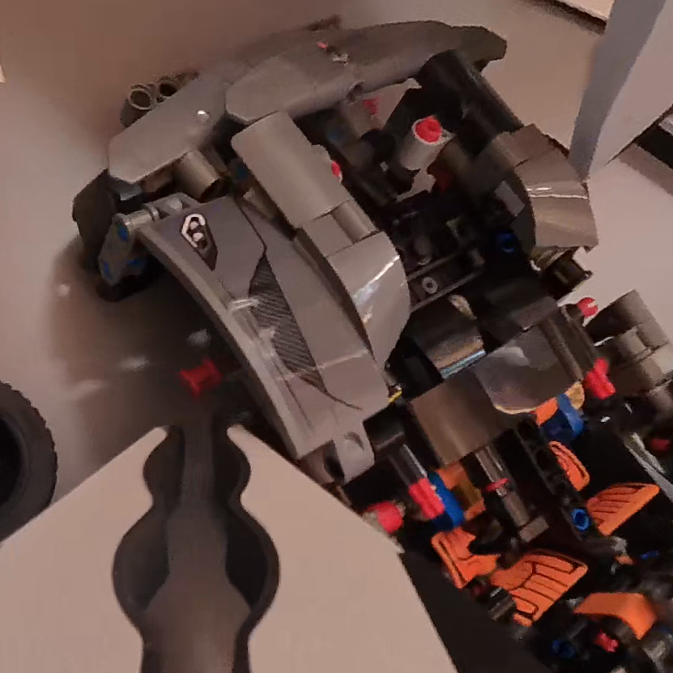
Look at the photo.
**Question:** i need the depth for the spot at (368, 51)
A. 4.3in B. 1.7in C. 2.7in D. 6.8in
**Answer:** D

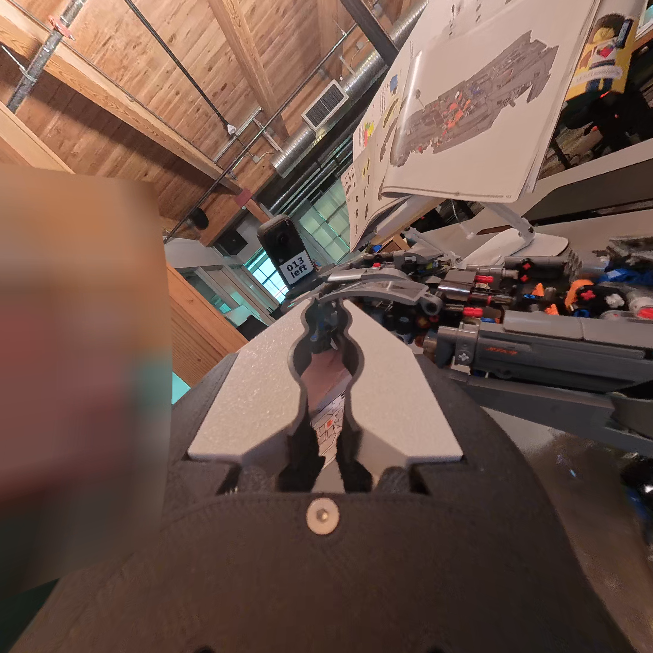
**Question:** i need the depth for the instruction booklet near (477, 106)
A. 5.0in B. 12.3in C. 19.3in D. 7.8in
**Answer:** B

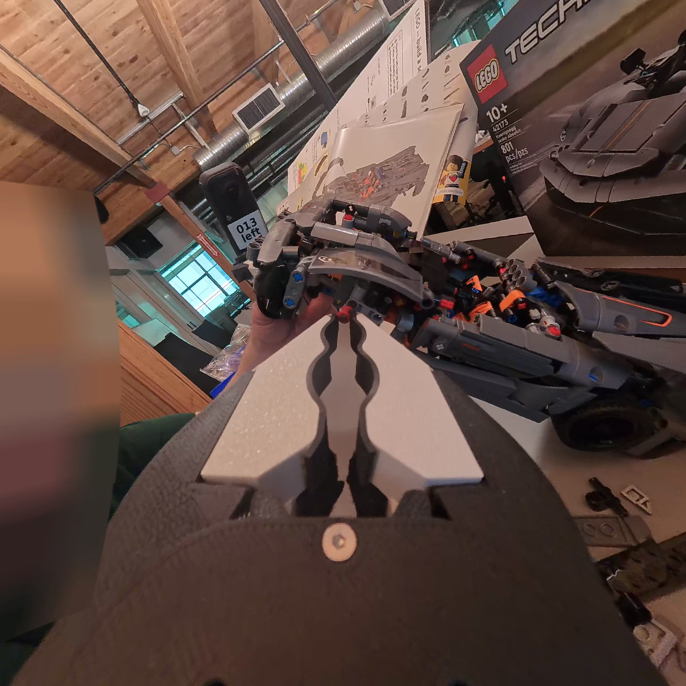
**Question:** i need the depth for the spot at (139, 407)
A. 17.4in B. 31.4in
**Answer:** B

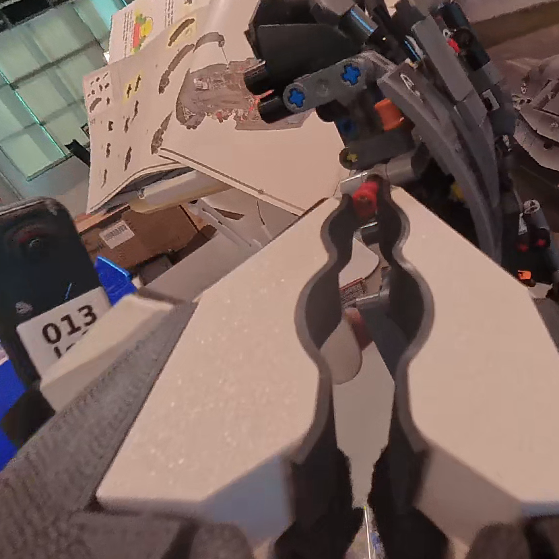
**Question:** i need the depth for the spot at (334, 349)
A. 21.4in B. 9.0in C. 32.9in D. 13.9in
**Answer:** B

